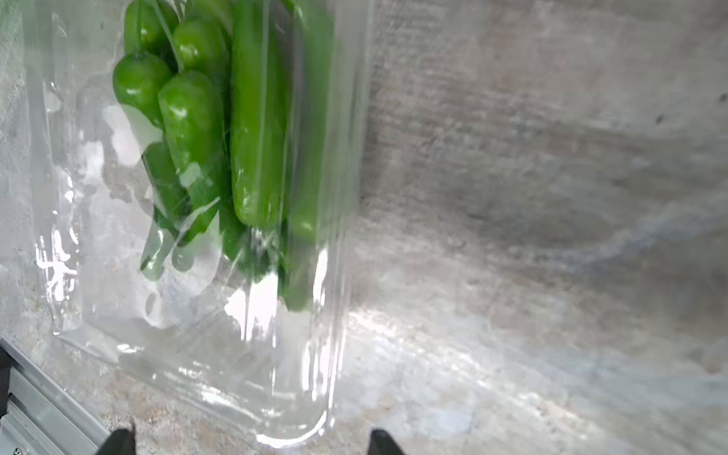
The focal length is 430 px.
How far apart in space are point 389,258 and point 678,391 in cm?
9.4

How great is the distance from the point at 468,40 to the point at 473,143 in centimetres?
3.4

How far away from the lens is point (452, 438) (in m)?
0.186

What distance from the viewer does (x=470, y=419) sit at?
7.20 inches

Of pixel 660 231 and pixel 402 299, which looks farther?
pixel 402 299

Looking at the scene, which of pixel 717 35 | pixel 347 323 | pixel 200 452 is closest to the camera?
pixel 717 35

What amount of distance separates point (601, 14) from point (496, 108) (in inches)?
1.45

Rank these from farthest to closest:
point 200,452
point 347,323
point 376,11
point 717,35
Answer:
1. point 200,452
2. point 347,323
3. point 376,11
4. point 717,35

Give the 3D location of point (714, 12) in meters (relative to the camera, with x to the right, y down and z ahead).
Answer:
(0.094, -0.056, 0.145)

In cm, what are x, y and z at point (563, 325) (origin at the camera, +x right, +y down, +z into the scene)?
(6.5, 3.1, 16.9)

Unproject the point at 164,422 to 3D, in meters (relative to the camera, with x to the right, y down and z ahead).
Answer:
(-0.118, 0.108, 0.236)

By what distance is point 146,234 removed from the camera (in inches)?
8.54

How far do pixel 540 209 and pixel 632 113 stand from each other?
3.6 centimetres

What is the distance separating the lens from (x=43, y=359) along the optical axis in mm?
266

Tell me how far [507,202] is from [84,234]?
0.232m

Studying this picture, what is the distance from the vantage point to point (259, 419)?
21.4 cm

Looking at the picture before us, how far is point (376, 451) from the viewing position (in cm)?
9.1

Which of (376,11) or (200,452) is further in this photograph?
(200,452)

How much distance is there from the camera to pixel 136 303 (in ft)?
0.751

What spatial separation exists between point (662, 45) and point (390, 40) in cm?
8.0

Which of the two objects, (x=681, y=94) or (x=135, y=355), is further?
(x=135, y=355)

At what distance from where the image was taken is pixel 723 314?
0.516 ft

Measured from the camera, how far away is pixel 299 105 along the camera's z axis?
0.518 ft
